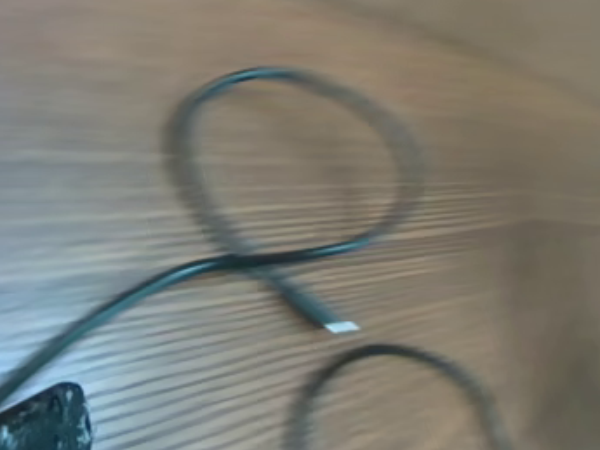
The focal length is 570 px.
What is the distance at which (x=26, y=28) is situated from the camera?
222 millimetres

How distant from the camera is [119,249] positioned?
21.1cm

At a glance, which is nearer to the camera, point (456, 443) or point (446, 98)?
point (456, 443)

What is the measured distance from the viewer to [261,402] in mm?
223

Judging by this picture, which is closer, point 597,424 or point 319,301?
point 319,301

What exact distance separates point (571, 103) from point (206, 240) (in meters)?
0.528

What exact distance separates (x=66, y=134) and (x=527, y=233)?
0.331 metres

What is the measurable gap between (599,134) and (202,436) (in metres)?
0.609

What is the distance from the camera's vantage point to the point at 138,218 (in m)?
0.220

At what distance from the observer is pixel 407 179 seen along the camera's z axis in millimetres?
342

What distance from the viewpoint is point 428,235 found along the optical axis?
13.15 inches

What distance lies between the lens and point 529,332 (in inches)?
14.36

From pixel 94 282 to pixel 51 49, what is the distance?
0.093 meters

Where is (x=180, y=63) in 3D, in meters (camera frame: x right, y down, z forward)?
(-0.053, -0.073, 0.263)

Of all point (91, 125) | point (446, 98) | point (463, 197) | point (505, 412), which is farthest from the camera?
point (446, 98)

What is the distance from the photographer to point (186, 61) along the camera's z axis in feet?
0.871

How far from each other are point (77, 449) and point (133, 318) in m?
0.109

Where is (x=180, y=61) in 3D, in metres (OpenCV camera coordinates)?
(-0.053, -0.074, 0.263)

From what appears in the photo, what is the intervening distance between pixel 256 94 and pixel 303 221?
0.069m

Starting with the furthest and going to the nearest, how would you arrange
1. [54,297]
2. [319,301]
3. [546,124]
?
[546,124]
[319,301]
[54,297]

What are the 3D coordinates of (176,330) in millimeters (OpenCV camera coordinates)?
(-44, 38, 212)

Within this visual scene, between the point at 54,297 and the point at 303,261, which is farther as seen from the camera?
the point at 303,261

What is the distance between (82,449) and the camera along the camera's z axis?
0.327 feet
